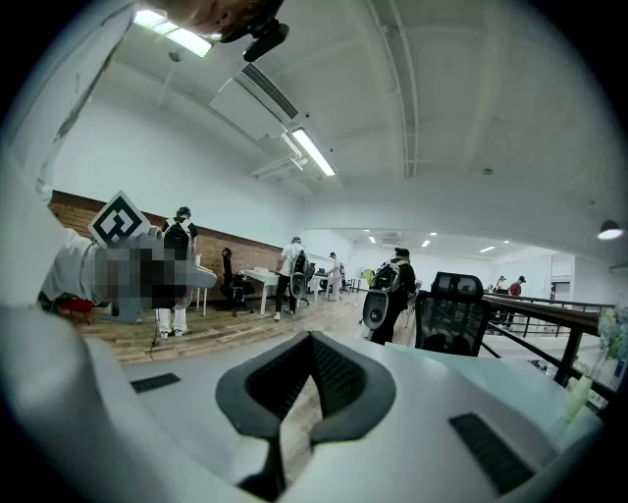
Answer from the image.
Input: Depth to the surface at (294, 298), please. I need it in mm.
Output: 2908 mm
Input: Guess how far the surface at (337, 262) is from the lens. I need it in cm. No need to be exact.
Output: 493 cm
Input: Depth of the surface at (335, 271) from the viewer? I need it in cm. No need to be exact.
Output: 498 cm
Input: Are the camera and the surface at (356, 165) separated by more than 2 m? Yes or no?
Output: yes
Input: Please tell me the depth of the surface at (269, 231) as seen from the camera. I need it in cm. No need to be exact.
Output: 345 cm
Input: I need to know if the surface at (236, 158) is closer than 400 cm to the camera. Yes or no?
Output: yes
